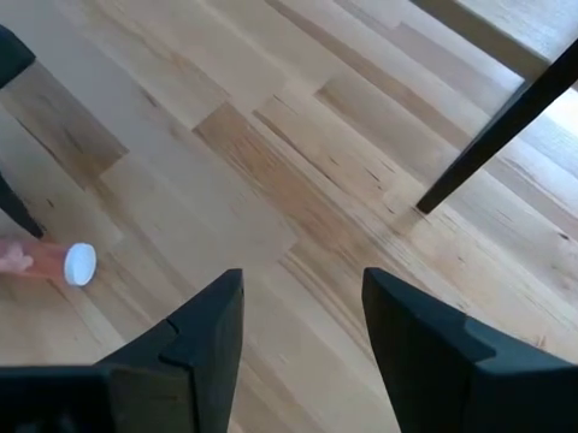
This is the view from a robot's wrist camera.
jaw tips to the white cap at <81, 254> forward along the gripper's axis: 12.7 cm
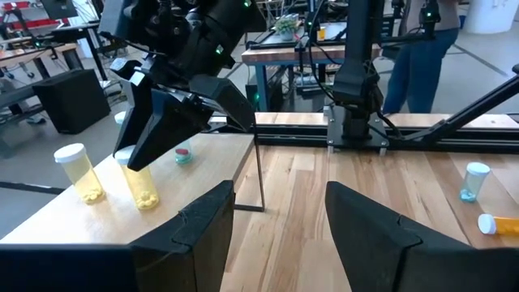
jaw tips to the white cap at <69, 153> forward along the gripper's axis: 14.3 cm
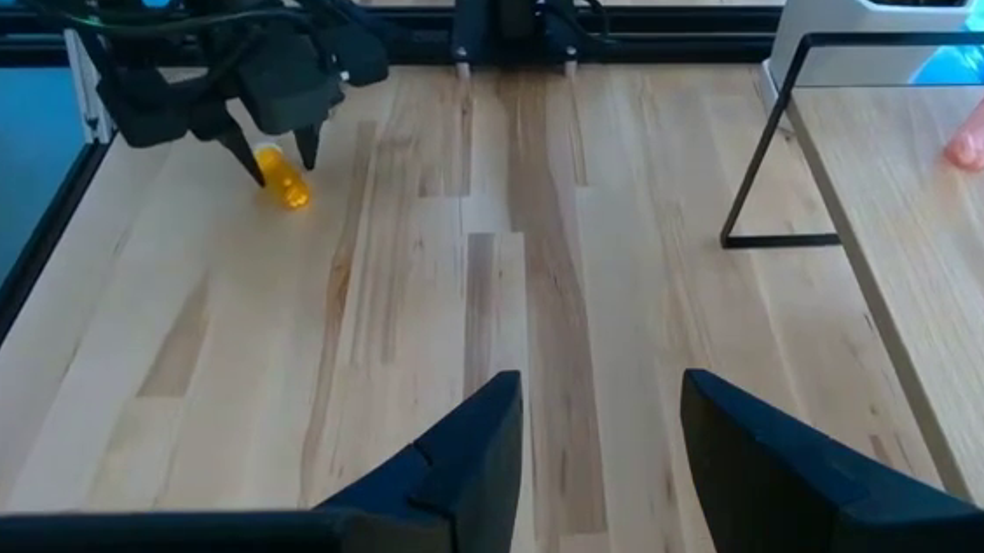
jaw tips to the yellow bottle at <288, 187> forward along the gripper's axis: 35.8 cm
